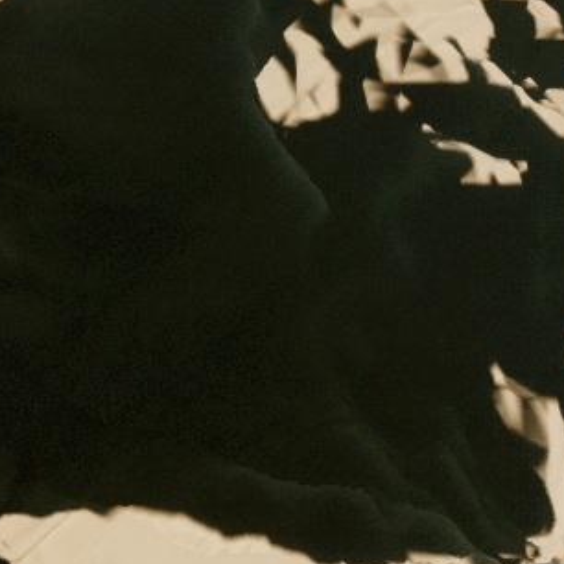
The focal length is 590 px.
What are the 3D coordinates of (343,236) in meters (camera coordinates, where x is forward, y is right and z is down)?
(13.90, 1.50, -0.98)

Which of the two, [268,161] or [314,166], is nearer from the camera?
[314,166]

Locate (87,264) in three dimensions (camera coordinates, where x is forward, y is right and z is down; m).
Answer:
(17.02, -4.99, -0.31)

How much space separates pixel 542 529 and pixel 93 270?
1279 cm

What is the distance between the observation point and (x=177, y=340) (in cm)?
1483

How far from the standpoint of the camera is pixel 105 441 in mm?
16643

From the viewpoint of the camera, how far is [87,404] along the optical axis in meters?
15.9

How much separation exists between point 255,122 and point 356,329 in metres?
8.15

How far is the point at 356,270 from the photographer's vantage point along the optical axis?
12989 mm

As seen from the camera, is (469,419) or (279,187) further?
(279,187)

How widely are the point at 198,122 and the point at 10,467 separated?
12.2 m

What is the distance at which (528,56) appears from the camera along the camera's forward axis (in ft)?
54.8

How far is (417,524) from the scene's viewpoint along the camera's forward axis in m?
23.9

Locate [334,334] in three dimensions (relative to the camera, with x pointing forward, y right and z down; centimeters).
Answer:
(1180, 109, 109)

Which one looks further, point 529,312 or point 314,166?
point 314,166

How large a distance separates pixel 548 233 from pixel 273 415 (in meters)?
8.70

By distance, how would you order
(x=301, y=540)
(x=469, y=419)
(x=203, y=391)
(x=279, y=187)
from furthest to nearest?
(x=301, y=540), (x=279, y=187), (x=203, y=391), (x=469, y=419)

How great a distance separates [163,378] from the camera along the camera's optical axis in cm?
1548

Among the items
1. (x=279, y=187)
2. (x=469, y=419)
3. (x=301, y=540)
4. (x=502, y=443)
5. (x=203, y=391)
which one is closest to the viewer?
(x=502, y=443)

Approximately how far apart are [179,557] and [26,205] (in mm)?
14153

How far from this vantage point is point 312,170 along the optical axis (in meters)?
13.8

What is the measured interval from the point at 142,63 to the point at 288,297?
8.04m

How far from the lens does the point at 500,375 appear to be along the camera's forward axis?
1030cm
